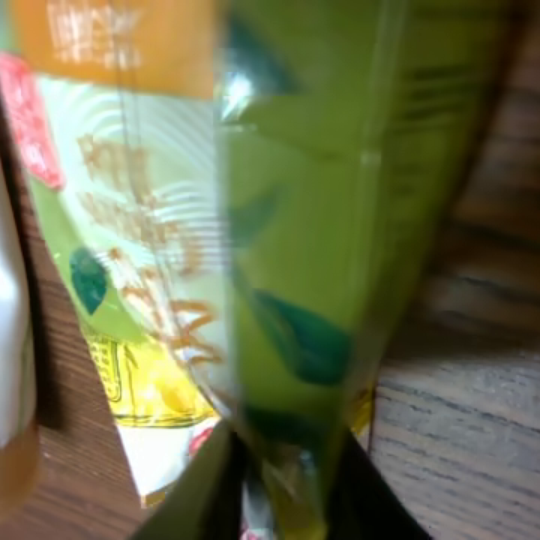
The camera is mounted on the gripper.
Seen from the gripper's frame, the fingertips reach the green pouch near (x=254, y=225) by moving 0.3 centimeters left, 5.2 centimeters up and 1.8 centimeters back.
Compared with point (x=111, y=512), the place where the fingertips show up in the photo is higher.
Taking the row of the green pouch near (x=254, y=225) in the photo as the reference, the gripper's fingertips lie below it.
